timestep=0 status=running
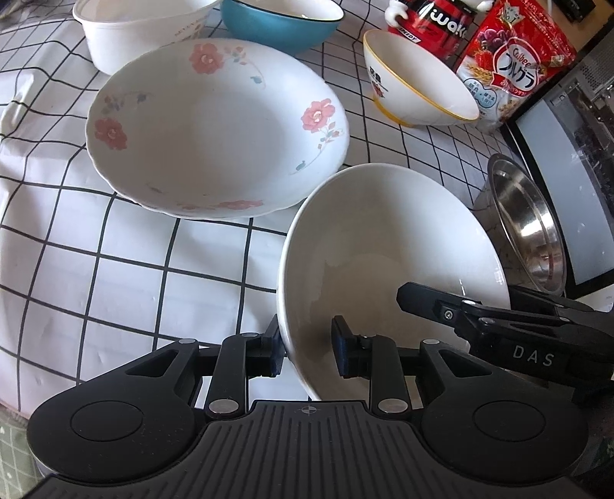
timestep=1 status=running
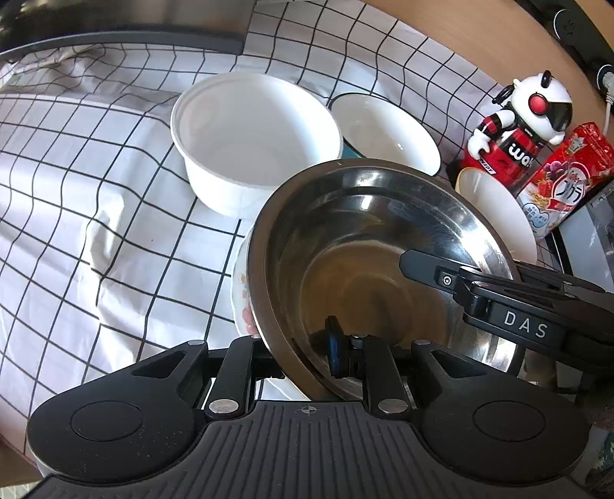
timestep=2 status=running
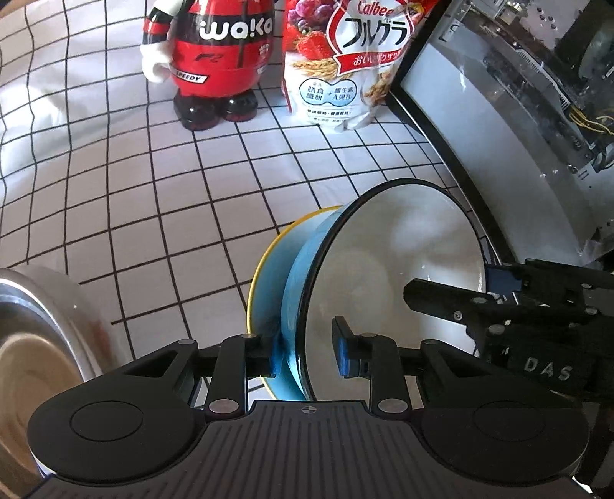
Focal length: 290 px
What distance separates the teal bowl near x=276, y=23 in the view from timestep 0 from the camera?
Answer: Depth: 20 centimetres.
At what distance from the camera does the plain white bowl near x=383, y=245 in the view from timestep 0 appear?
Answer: About 19 centimetres from the camera.
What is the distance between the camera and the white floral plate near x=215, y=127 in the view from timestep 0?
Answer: Approximately 20 centimetres.
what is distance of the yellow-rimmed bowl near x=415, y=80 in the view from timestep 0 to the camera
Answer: About 29 centimetres.
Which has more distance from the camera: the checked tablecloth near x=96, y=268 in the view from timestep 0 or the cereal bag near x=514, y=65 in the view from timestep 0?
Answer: The cereal bag is the more distant one.
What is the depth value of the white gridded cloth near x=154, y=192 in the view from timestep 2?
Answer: About 23 centimetres.
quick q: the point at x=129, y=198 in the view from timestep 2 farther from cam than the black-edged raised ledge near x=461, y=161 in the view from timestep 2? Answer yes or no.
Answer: No.
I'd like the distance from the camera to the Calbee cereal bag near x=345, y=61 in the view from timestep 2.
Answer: I'd estimate 23 centimetres.
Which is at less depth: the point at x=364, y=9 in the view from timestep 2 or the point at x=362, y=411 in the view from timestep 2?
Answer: Pretty sure it's the point at x=362, y=411 in the view from timestep 2.
